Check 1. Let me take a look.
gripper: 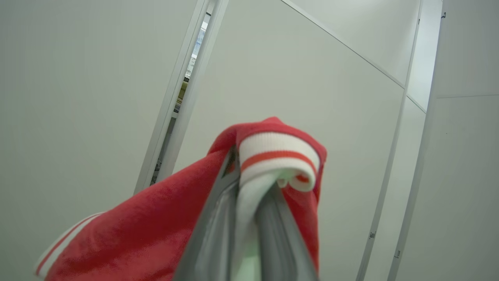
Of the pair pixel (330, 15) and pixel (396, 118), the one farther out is pixel (396, 118).
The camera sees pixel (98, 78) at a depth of 42.9cm.
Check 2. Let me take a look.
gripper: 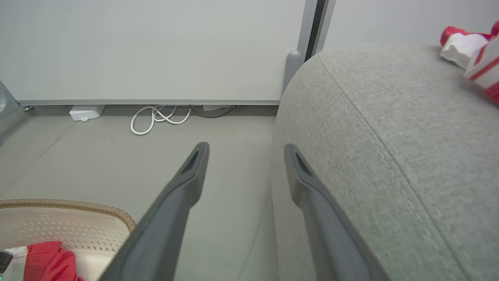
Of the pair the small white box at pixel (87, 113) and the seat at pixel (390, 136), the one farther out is the small white box.
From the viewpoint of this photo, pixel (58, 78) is 56.6cm away.
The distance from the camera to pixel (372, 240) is 10.0cm.
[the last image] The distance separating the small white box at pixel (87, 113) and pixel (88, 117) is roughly 1.4cm.
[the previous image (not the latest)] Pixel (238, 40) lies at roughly 56.7cm from the camera.
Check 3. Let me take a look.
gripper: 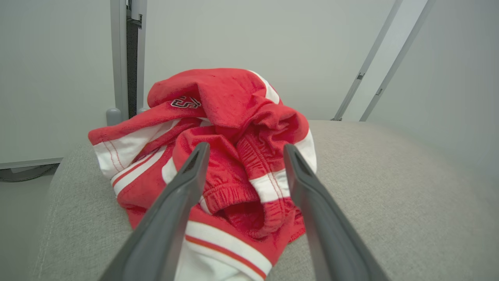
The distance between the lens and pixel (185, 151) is 14.9cm.
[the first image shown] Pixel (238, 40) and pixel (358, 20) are 53.5cm apart.
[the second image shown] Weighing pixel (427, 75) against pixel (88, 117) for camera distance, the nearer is pixel (427, 75).
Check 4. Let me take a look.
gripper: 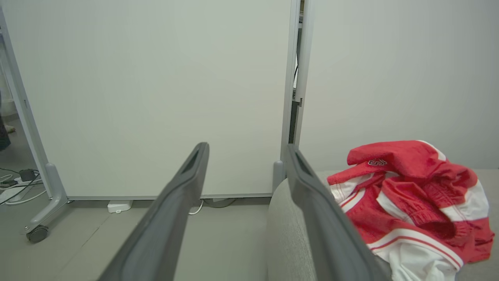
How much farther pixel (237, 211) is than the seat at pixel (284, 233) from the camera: 48.6cm.
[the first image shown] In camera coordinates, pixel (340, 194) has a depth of 81.4cm.
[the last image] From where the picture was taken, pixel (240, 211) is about 85.6cm away.
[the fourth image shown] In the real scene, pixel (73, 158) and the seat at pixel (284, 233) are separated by 87.8cm, point to point.
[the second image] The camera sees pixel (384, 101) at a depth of 14.5cm.
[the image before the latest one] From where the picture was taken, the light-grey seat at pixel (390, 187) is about 31.1cm away.
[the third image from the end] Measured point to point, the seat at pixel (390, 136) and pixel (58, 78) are 83.8cm apart.
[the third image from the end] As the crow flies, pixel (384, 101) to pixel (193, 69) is 52.9cm.
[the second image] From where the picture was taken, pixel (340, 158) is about 14.1cm away.
